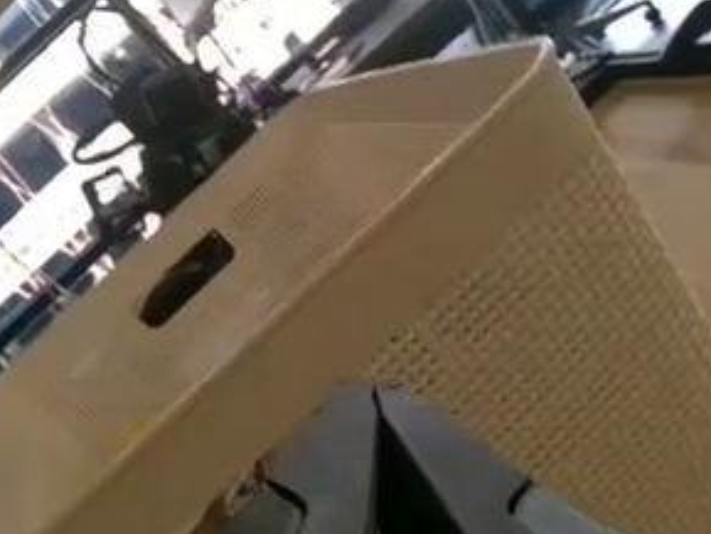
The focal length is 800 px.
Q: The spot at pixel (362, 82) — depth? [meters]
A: 0.40
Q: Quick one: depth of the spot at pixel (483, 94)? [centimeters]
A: 28
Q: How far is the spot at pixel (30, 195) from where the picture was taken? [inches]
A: 147
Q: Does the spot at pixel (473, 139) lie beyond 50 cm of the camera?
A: nope
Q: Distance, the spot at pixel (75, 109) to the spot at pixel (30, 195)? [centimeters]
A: 46
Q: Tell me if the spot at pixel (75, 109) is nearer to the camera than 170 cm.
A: nope
